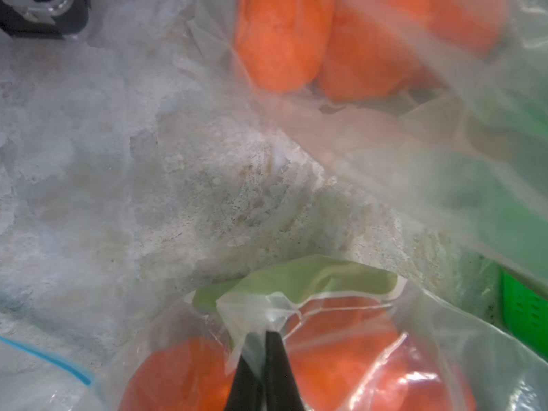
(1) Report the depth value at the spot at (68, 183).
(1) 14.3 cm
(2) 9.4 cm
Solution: 1
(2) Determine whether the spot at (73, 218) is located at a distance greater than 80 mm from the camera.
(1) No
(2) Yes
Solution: 2
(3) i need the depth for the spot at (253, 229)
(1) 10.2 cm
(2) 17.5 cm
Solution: 2
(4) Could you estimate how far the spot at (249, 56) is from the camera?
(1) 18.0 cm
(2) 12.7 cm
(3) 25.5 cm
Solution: 2
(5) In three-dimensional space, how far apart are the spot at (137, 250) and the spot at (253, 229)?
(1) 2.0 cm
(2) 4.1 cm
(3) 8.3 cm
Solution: 3
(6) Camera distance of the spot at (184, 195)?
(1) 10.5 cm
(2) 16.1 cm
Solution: 2
